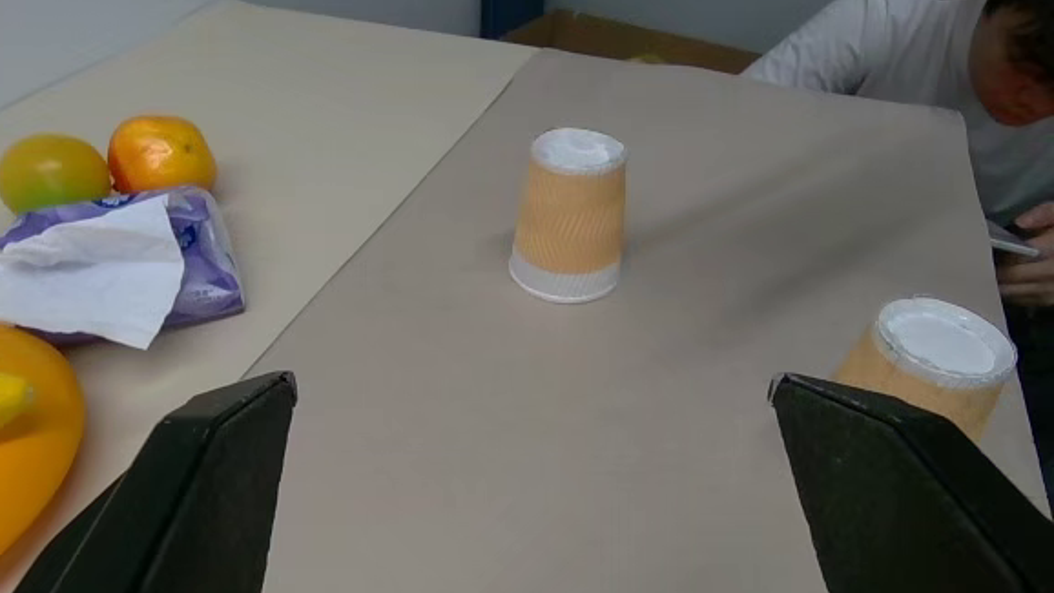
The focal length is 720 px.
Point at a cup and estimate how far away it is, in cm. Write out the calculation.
Location: (569, 232)
Edges: (560, 301), (583, 131)
Span in pixels = sqrt((583 - 560)^2 + (301 - 131)^2) = 172 px
Real span ≈ 10.1 cm
Distance = focal length * real span / span in pixels = 720 * 10.1 / 172 = 42.3 cm
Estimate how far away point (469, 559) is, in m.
0.303
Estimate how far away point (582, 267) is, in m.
0.425
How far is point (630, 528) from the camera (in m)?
0.315
